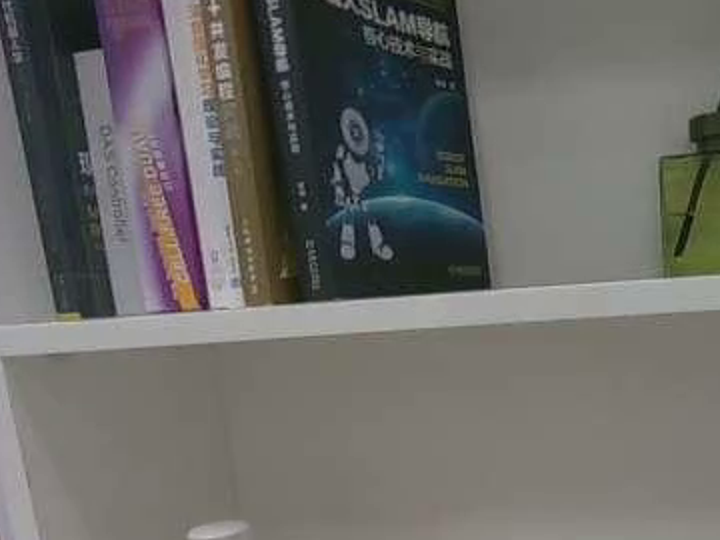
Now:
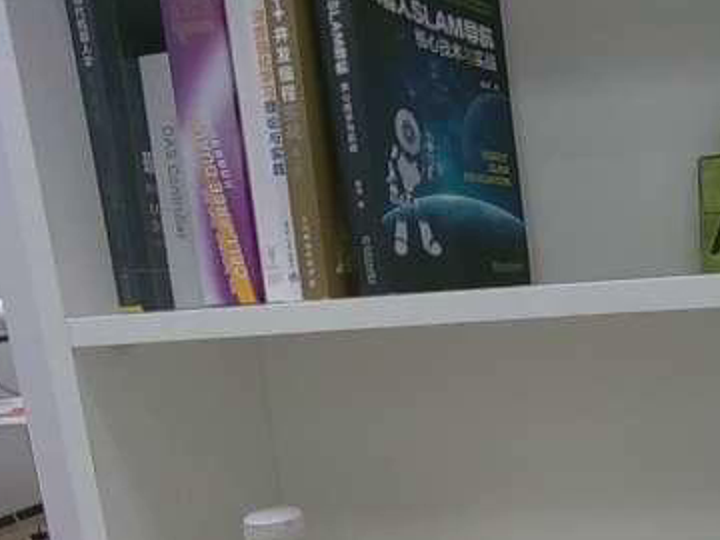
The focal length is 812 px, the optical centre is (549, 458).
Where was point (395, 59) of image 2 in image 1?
[341, 56]
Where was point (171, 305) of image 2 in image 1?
[111, 311]
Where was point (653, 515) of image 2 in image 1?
[619, 523]
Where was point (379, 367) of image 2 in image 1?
[337, 373]
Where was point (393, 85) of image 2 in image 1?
[339, 83]
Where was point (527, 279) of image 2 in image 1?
[487, 282]
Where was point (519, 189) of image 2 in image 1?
[477, 190]
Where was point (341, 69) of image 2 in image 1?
[281, 66]
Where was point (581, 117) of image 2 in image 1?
[540, 116]
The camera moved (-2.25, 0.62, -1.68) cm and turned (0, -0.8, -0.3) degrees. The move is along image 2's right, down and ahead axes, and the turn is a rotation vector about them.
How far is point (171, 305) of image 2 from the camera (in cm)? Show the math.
In image 1: (111, 311)
Lens distortion: small
Corrected for the turn = (111, 311) rotated by (0, 0.8, 0.3) degrees = (126, 310)
Shift in x = 126 - 171 = -45 px
Pixels from centre = 126 - 549 = -423 px
Depth = (focal length × move right - pixels from centre × move ahead) / shift = (812 × (-2.25) - (-423) × (-1.68)) / (-45) = (-1827 - 710.64) / (-45) = -2537.64 / (-45) = 56.4 cm
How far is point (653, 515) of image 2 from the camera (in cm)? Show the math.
In image 1: (619, 523)
Lens distortion: small
Corrected for the turn = (619, 523) rotated by (0, 0.8, 0.3) degrees = (630, 523)
Shift in x = 630 - 653 = -23 px
Pixels from centre = 630 - 549 = 81 px
Depth = (focal length × move right - pixels from centre × move ahead) / shift = (812 × (-2.25) - 81 × (-1.68)) / (-23) = (-1827 - (-136.08)) / (-23) = -1690.92 / (-23) = 73.5 cm
